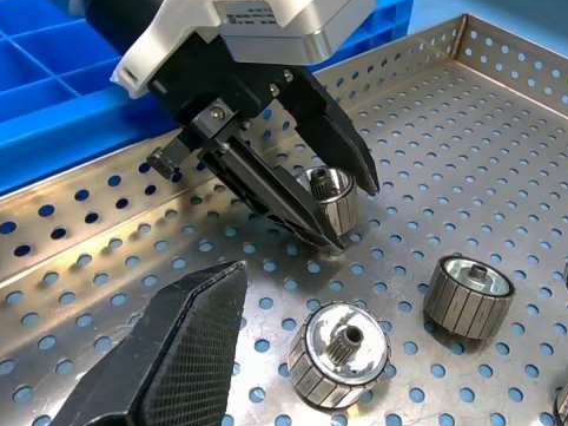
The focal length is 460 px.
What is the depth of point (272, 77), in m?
0.188
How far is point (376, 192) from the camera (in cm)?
25.3
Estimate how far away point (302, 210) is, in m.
0.206
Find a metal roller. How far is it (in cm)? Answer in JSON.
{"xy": [469, 294], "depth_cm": 18.9}
